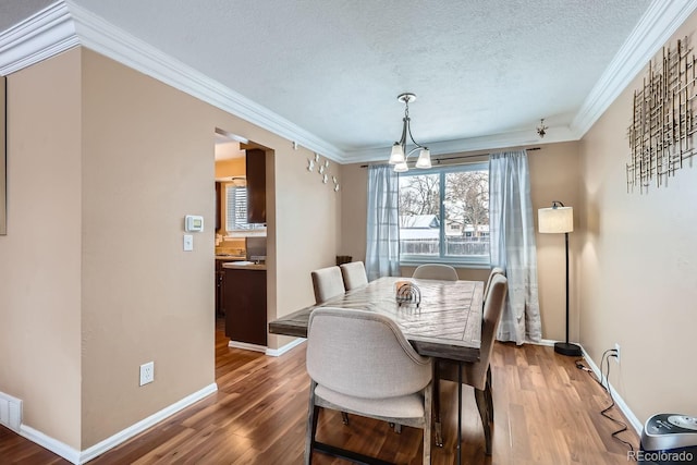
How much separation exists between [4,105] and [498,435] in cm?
365

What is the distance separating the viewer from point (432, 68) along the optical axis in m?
2.29

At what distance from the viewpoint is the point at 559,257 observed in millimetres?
3600

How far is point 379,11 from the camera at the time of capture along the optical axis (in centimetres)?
170

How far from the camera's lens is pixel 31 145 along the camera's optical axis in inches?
76.5

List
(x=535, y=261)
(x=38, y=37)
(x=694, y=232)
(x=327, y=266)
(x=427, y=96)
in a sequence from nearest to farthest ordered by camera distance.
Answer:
(x=694, y=232), (x=38, y=37), (x=427, y=96), (x=535, y=261), (x=327, y=266)

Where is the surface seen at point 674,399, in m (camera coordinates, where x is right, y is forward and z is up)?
(1.63, 1.63, -0.83)

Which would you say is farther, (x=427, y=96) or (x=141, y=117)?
(x=427, y=96)

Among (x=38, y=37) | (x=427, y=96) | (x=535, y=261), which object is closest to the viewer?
(x=38, y=37)

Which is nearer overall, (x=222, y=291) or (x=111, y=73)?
(x=111, y=73)

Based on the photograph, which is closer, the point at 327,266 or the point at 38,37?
the point at 38,37

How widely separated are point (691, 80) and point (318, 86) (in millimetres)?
2172

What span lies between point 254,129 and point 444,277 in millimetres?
2357

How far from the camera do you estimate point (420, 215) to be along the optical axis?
171 inches

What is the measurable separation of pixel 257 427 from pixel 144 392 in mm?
748

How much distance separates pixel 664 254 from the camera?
5.73ft

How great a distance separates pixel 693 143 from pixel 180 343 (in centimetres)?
313

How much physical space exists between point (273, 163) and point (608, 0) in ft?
8.90

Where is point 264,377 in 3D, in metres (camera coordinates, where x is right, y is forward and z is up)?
(-0.73, 2.84, -1.26)

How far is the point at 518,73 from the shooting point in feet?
7.82

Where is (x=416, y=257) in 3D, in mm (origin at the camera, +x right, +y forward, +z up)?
(900, 4316, -331)

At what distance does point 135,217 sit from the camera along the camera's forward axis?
2025mm

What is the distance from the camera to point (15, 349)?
2.01 meters
